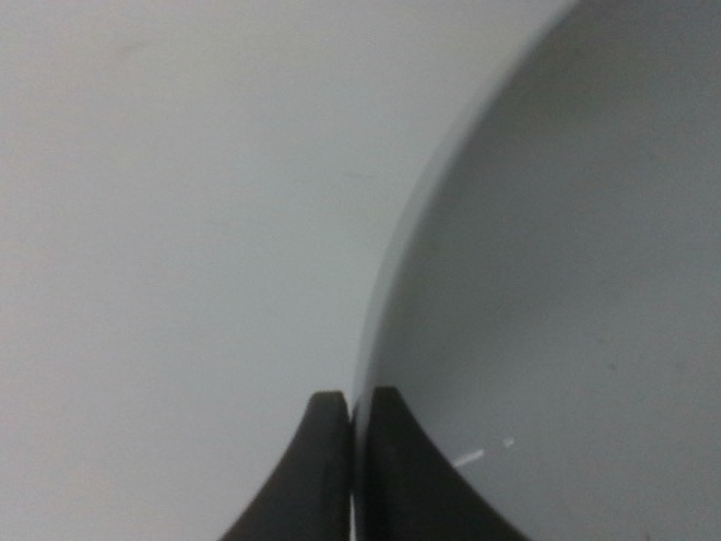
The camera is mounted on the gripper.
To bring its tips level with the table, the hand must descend 0.13 m.
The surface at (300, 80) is 0.00 m above the table.
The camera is 0.24 m above the table.
